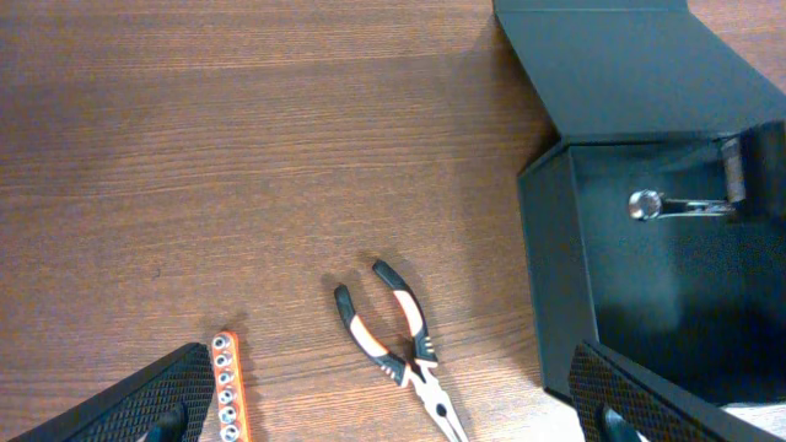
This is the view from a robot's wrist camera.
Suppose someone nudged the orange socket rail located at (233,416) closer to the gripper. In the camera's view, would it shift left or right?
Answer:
right
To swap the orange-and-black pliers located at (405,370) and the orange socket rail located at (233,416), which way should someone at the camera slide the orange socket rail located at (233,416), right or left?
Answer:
right
